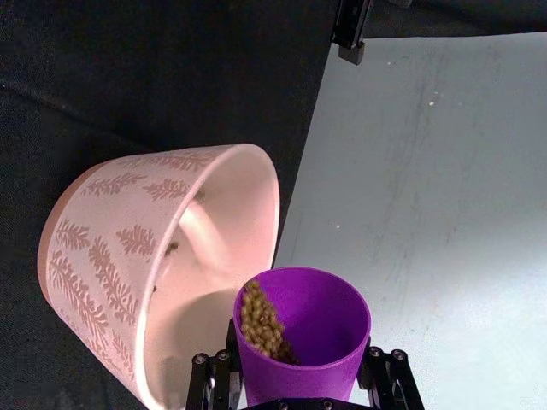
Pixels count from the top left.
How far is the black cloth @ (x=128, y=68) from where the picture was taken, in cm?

17.6 centimeters

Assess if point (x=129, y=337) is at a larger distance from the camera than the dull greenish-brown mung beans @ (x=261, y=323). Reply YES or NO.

NO

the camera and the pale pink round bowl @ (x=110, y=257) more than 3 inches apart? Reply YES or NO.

YES

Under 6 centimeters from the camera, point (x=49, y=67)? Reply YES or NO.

NO

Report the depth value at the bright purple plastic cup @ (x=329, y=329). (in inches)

6.3 inches

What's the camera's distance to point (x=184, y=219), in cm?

22.9 centimeters

